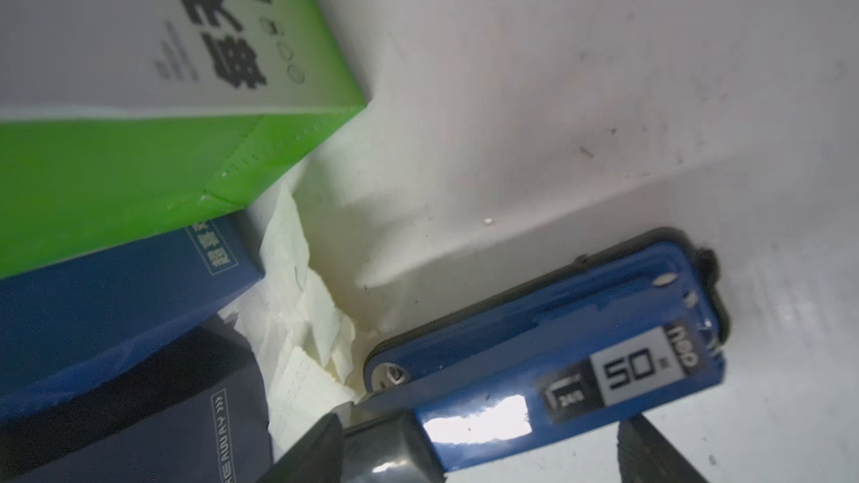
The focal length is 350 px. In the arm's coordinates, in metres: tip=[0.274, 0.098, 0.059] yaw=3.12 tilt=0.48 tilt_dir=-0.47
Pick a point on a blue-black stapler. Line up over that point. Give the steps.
Blue-black stapler: at (531, 380)
Going straight down, the gripper lands at: (471, 423)
Offset right in the image ≈ 0.014 m
Offset up in the image ≈ 0.013 m
Image right, in the arm's axes = (cos(yaw), sin(yaw)) = (cos(3.12), sin(3.12)) = (-1.000, 0.022)
Image up, in the arm's axes = (-sin(yaw), cos(yaw)) = (-0.022, -1.000)
Move = offset right × image right + offset up × image up = 0.014 × (-1.000, 0.022) + 0.013 × (-0.022, -1.000) = (-0.014, -0.013) m
Target = tip + move = (0.274, 0.098) + (-0.014, -0.013) = (0.260, 0.085) m
Length of the move = √((-0.014)² + (-0.013)²) = 0.019 m
Lined up before moving (within 0.02 m)? 0.019 < 0.02, so yes
